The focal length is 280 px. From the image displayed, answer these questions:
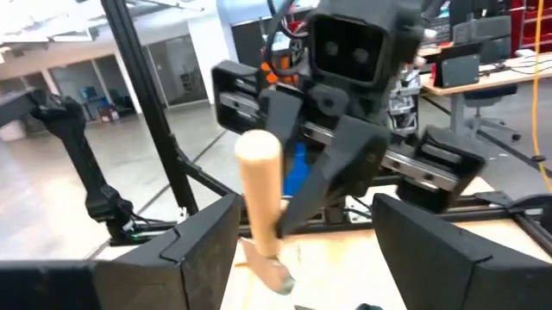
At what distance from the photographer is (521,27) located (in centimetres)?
375.8

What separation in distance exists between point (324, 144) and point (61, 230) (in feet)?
11.40

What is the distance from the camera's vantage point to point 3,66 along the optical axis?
14.925ft

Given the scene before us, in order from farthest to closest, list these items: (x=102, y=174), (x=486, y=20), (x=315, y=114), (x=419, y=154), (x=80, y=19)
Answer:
(x=80, y=19)
(x=486, y=20)
(x=102, y=174)
(x=315, y=114)
(x=419, y=154)

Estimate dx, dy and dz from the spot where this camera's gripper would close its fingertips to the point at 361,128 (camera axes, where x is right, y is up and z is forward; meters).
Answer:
(0.038, 0.034, 0.050)

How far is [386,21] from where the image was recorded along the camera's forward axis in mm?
146

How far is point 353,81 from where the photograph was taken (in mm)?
179

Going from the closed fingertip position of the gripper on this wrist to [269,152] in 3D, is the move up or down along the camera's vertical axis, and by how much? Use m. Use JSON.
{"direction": "up", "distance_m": 0.020}

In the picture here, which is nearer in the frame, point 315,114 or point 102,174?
point 315,114

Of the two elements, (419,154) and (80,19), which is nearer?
(419,154)

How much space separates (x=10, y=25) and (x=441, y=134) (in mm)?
6052

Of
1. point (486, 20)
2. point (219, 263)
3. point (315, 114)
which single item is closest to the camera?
point (219, 263)

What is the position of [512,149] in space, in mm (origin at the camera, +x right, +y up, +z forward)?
(2150, 66, 2515)

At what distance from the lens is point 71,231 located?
2.72 meters

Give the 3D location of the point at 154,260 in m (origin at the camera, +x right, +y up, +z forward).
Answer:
(-0.026, -0.022, 0.058)

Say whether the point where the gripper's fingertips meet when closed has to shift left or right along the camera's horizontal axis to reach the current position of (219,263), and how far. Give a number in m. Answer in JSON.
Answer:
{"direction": "left", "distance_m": 0.028}

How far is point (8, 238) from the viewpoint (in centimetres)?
282.5

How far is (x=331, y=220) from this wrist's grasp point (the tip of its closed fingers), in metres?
0.58

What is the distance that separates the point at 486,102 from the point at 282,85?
3.22 m

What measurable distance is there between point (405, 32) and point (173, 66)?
218.35 inches

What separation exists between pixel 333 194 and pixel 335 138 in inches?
1.29

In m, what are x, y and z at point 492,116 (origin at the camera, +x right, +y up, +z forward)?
(2.536, 0.473, 3.254)

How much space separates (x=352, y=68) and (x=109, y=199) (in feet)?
2.48

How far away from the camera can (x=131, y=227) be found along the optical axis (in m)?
0.79

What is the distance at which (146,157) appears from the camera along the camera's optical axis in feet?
14.61

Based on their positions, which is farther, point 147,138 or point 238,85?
point 147,138

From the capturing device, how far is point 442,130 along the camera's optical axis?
0.517 feet
